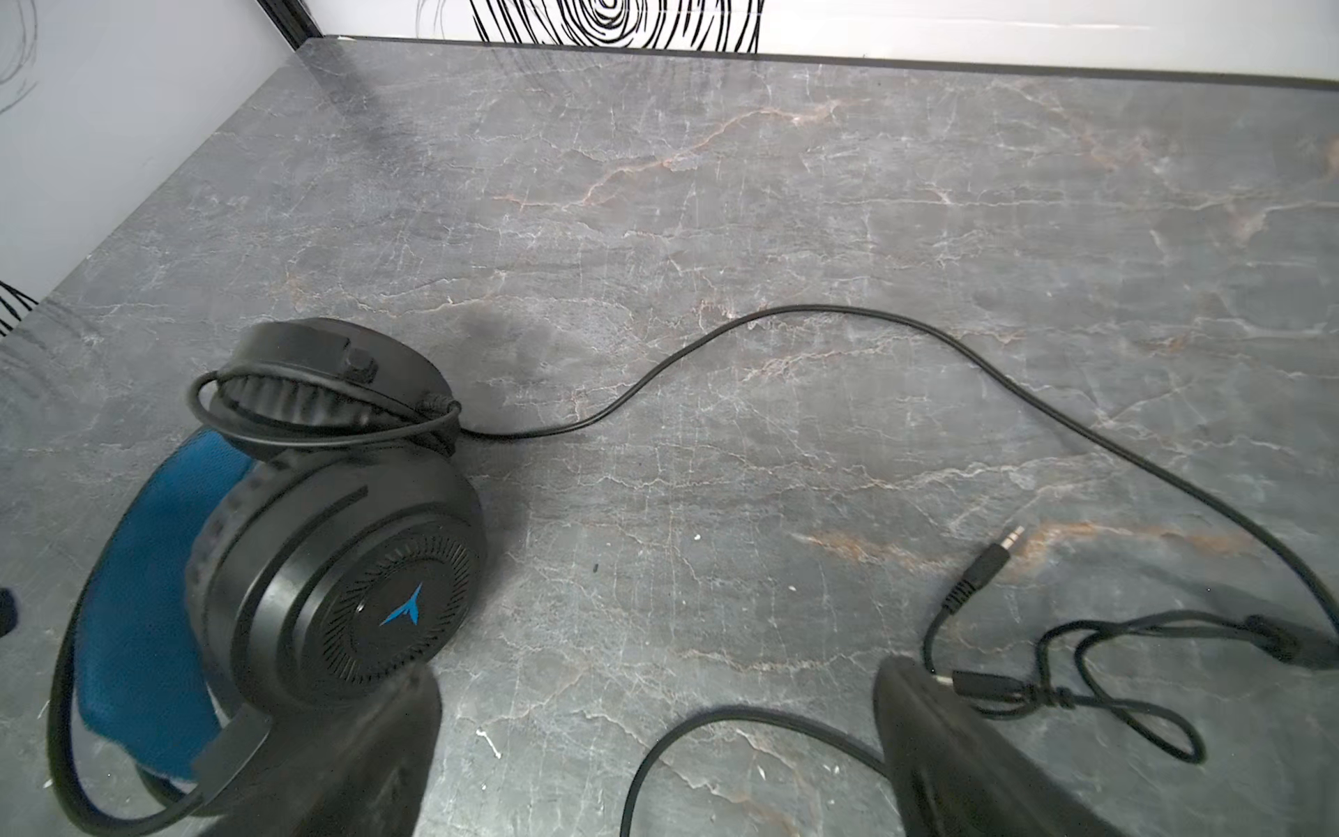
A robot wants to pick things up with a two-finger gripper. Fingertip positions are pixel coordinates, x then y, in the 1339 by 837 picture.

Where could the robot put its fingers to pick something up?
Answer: [[642, 714], [688, 781]]

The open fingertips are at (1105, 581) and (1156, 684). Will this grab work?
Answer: Yes

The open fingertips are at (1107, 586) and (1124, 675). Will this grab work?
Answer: Yes

